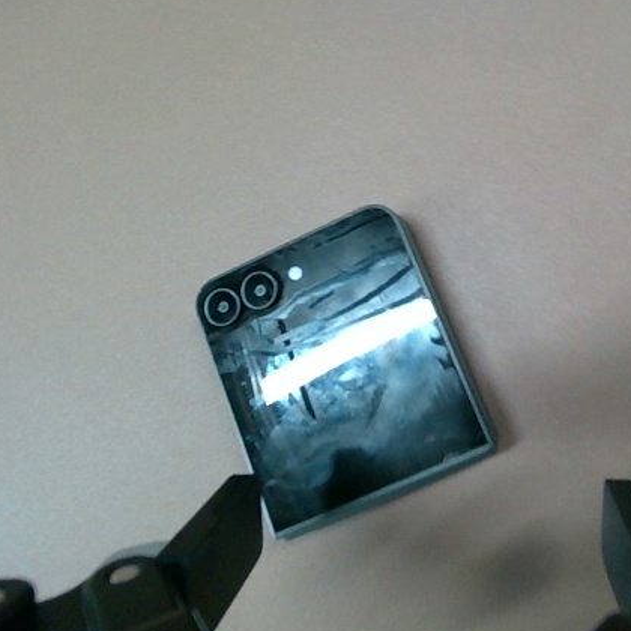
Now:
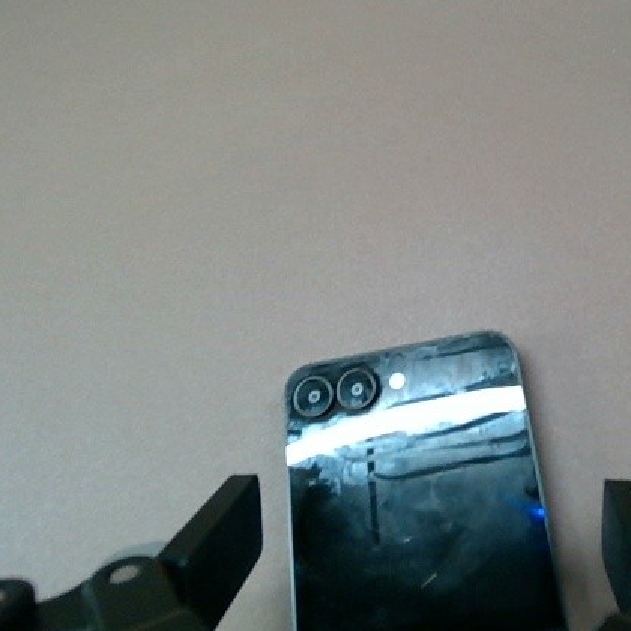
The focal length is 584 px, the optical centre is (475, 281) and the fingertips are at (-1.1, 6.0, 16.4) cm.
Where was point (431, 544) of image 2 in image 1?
[360, 407]
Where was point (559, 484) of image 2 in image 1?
[467, 329]
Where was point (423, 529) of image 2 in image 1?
[350, 396]
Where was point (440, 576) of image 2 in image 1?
[374, 431]
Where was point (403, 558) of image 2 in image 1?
[339, 424]
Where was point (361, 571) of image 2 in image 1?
[305, 445]
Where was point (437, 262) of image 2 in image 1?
[312, 152]
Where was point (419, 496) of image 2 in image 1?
[340, 369]
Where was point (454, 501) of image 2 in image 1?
[371, 365]
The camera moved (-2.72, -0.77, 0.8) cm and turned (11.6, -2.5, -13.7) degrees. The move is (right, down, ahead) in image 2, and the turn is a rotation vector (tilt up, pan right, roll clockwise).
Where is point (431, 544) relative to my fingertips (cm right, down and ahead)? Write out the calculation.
In image 1: (360, 407)
Lens distortion: small
Without the rotation = (360, 407) rotated by (-11.6, 2.5, 13.7) degrees = (337, 505)
Parallax in x = 337 - 431 = -94 px
Pixels from centre = 337 - 475 = -138 px
Depth = (focal length * move right - pixels from centre * move ahead) / parallax = (584 * (-2.72) - (-138) * 0.8) / (-94) = (-1588.48 - (-110.4)) / (-94) = -1478.08 / (-94) = 15.7 cm
Right of the camera = (x - centre x) * depth / focal length = (431 - 475) * 15.7 / 584 = -1.2 cm
Down from the camera = (y - centre y) * depth / focal length = (544 - 281) * 15.7 / 584 = 7.1 cm
From the fingertips = (right, down, depth) - fingertips = (-1.2, 7.1, 15.7) - (-1.1, 6.0, 16.4) = (-0.1, 1.1, -0.7) cm
Between the fingers? maybe
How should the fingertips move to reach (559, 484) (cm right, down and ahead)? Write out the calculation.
In image 1: (467, 329)
Lens distortion: small
Without the rotation = (467, 329) rotated by (-11.6, 2.5, 13.7) degrees = (466, 450)
Parallax in x = 466 - 559 = -93 px
Pixels from centre = 466 - 475 = -9 px
Depth = (focal length * move right - pixels from centre * move ahead) / parallax = (584 * (-2.72) - (-9) * 0.8) / (-93) = (-1588.48 - (-7.2)) / (-93) = -1581.28 / (-93) = 17.0 cm
Right of the camera = (x - centre x) * depth / focal length = (559 - 475) * 17.0 / 584 = 2.4 cm
Down from the camera = (y - centre y) * depth / focal length = (484 - 281) * 17.0 / 584 = 5.9 cm
From the fingertips = (right, down, depth) - fingertips = (2.4, 5.9, 17.0) - (-1.1, 6.0, 16.4) = (3.5, -0.1, 0.6) cm
Between the fingers? maybe
